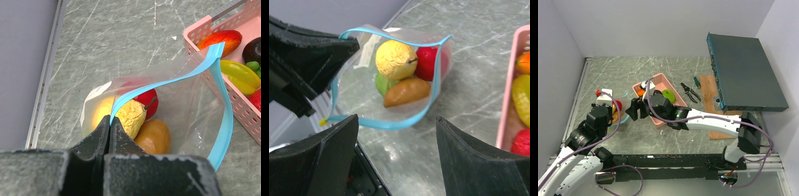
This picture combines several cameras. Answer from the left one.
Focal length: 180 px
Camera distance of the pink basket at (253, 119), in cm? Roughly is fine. 28 centimeters
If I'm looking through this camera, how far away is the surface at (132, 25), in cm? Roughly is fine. 47 centimeters
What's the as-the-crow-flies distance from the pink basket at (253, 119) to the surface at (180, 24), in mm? 276 millimeters
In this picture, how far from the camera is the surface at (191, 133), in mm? 347 millimeters
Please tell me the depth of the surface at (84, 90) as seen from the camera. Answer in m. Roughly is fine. 0.43 meters
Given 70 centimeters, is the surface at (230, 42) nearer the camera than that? yes
